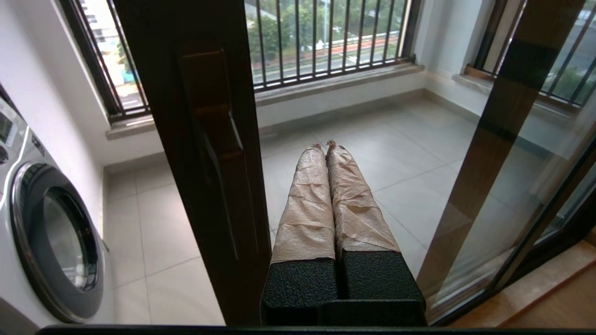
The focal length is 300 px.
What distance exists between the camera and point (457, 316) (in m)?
1.123

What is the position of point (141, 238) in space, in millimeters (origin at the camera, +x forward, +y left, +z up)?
(1467, 773, -319)

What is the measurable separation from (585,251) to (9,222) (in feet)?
6.914

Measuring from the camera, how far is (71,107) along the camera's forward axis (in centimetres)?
155.4

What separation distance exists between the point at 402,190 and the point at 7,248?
1.669m

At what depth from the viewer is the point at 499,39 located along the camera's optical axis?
2136 mm

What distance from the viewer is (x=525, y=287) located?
1.244m

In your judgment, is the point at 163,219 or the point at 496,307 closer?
the point at 496,307

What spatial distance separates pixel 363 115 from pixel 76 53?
1.844 m

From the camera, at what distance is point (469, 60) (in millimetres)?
2354

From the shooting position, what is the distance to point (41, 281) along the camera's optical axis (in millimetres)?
681

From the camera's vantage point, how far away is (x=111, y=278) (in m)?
1.250

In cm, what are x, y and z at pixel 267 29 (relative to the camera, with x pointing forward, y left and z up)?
(192.7, 20.3, 93.4)

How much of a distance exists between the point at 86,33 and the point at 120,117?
1.591 feet

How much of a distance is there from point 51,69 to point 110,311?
3.838 ft

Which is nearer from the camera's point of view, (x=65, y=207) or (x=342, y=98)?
(x=65, y=207)

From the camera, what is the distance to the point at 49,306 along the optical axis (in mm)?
705

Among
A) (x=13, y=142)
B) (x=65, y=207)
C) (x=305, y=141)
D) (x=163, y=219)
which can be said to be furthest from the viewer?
(x=305, y=141)

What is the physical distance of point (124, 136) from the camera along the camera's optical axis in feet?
5.929

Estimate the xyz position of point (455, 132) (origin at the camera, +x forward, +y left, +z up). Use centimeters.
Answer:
(221.7, -115.7, 30.4)

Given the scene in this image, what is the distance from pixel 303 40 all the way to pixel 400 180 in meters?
1.152

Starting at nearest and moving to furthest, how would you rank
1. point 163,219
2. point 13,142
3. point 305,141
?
point 13,142, point 163,219, point 305,141
